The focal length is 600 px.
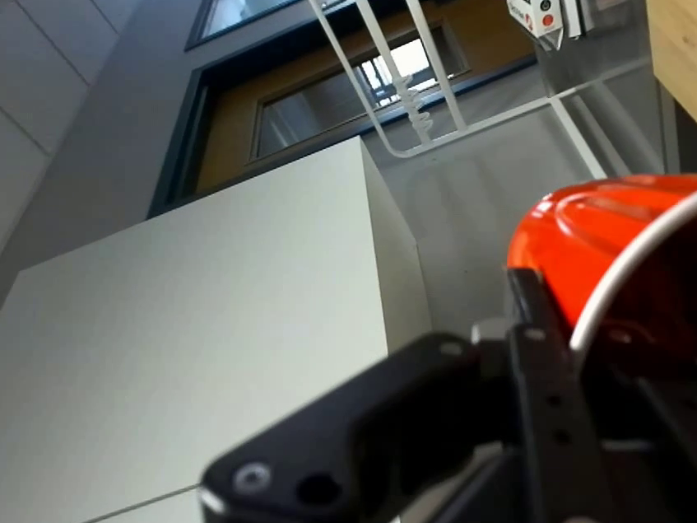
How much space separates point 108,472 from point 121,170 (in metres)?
1.930

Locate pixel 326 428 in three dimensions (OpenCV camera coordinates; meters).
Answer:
(-0.003, 0.027, 0.098)

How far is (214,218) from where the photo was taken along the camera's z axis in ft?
4.368

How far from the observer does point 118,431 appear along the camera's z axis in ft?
3.424

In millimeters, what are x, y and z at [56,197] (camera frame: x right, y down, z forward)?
(-1205, -270, 2677)

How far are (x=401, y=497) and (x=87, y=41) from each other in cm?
356.8

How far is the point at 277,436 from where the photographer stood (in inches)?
3.85

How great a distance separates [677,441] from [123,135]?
9.961 feet

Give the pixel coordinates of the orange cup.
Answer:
[587, 226]

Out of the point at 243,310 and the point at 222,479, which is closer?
the point at 222,479

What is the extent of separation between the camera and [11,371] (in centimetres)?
124.6

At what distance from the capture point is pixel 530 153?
2047 millimetres

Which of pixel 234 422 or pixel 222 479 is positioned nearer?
pixel 222 479

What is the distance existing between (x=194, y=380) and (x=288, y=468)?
1.011m

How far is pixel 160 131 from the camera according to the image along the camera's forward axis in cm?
282.1

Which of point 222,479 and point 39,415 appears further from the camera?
point 39,415

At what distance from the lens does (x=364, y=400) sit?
4.10 inches

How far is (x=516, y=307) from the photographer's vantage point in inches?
5.60
